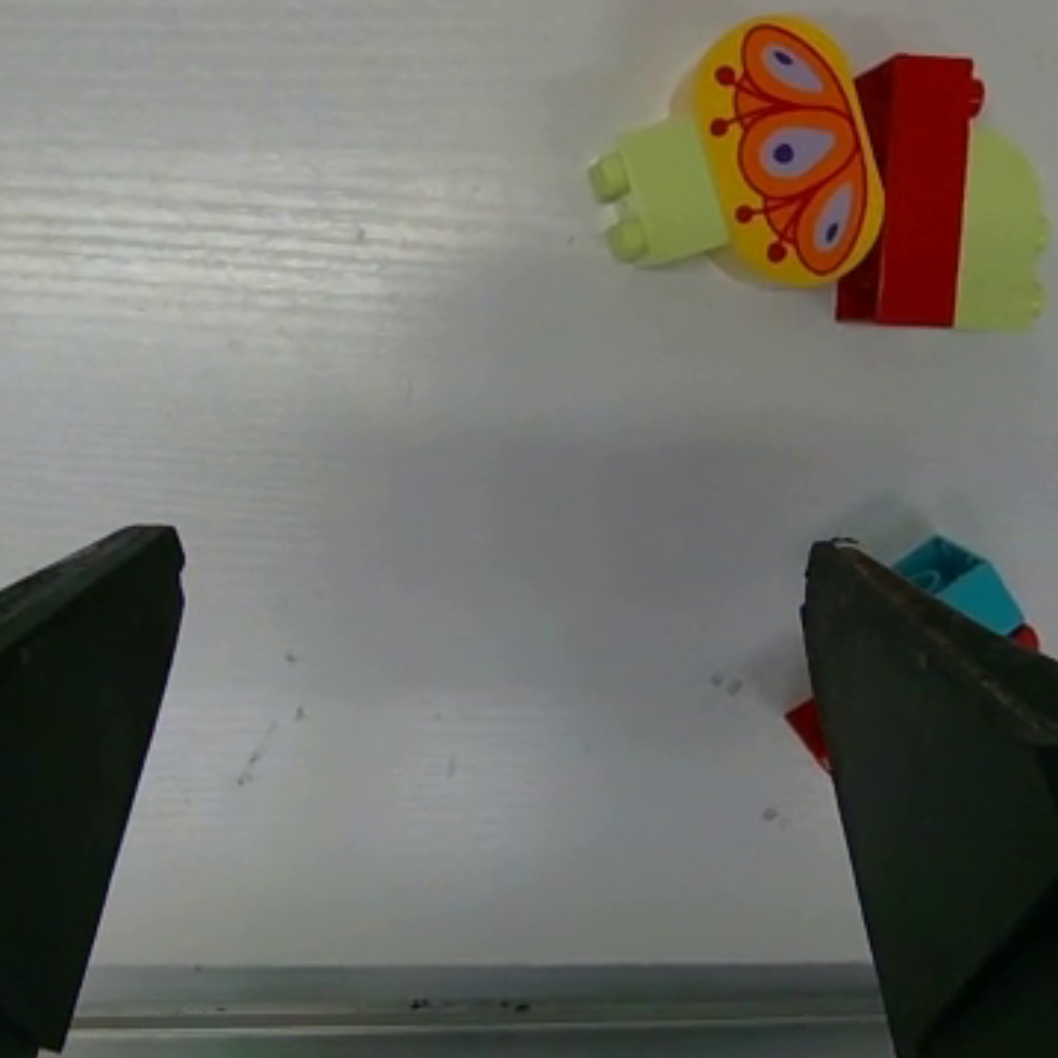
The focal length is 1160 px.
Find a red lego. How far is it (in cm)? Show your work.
Position in the image: (921, 101)
Opposite edges: (896, 325), (923, 56)
Apparent size = √((923 − 896)² + (325 − 56)²) = 270 px
True size ≈ 6.3 cm
Distance from the camera = focal length × true size / apparent size = 1160 × 6.3 / 270 = 27.1 cm
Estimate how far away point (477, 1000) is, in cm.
32.5
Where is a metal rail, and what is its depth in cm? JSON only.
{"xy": [639, 1047], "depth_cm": 33.1}
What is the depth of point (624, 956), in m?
0.323
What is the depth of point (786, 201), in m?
0.269
